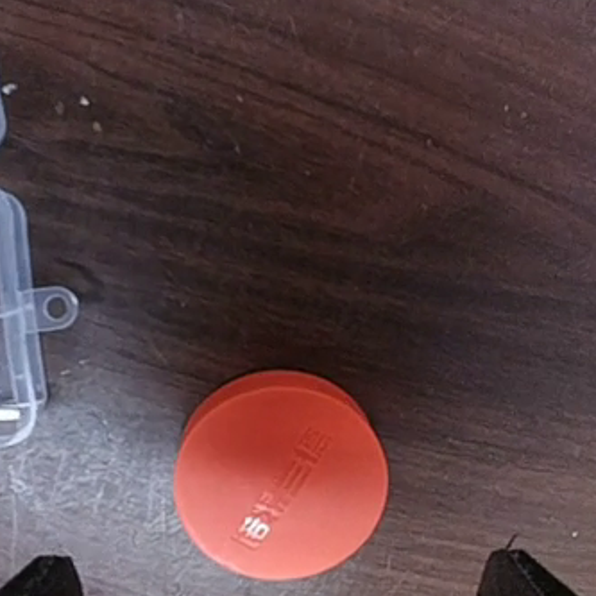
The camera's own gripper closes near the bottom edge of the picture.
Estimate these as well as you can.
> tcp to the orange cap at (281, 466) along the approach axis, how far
1.7 inches or so.
